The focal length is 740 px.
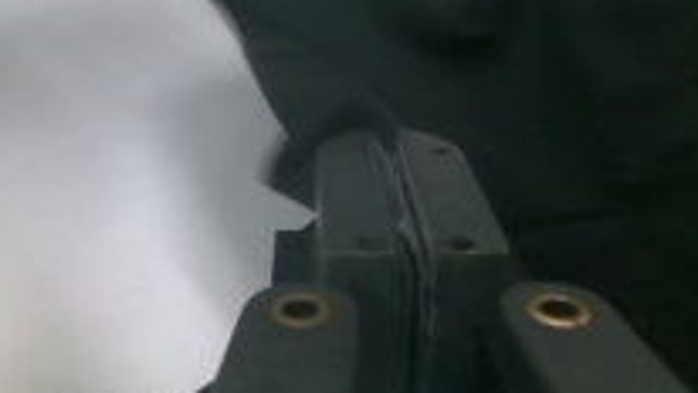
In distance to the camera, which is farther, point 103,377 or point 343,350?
point 103,377

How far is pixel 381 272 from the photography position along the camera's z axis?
0.077 m

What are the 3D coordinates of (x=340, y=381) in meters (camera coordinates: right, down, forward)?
(-0.001, 0.015, 0.061)

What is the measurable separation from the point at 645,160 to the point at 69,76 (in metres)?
0.164

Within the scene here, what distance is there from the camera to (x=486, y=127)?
0.579 feet

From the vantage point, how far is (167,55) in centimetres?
22.2

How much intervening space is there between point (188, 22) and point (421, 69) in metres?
0.090

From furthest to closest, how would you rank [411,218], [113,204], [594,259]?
[113,204] > [594,259] > [411,218]

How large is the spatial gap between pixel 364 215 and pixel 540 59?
4.57 inches

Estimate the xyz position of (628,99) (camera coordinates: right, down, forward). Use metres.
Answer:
(0.065, -0.023, 0.172)

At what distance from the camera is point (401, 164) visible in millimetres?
96

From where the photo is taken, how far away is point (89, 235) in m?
0.190

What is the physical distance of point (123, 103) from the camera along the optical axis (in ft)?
0.701

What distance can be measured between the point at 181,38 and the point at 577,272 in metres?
0.137

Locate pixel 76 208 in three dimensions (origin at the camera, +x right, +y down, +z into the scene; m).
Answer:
(-0.073, 0.003, 0.195)

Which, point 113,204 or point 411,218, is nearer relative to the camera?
point 411,218

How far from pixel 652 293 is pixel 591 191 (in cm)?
2.9

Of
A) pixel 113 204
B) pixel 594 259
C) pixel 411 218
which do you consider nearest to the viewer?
pixel 411 218

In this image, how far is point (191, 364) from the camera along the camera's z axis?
169mm

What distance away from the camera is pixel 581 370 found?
0.206 feet

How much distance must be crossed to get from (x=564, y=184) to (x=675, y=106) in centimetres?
3.1

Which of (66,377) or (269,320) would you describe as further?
(66,377)

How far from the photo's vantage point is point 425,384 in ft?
0.262
